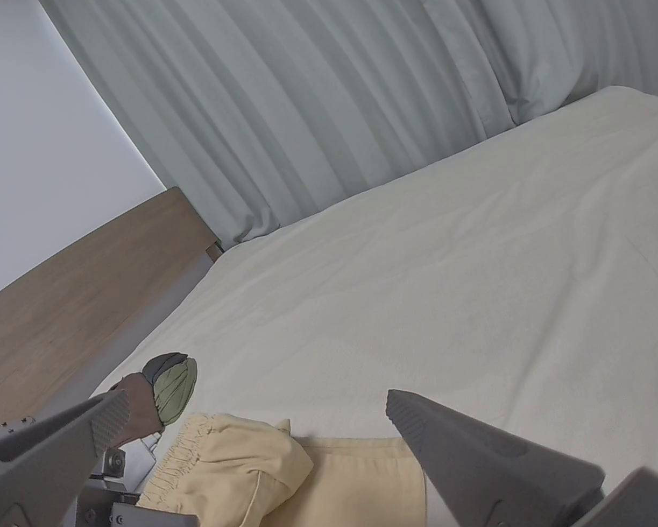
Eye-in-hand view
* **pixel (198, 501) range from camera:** 16.0 centimetres.
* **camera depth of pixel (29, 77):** 69.2 centimetres.
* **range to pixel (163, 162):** 121.6 centimetres.
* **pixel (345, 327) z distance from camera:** 49.5 centimetres.
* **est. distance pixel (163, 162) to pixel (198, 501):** 147.8 centimetres.
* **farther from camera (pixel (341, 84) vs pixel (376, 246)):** Pixel (341, 84).
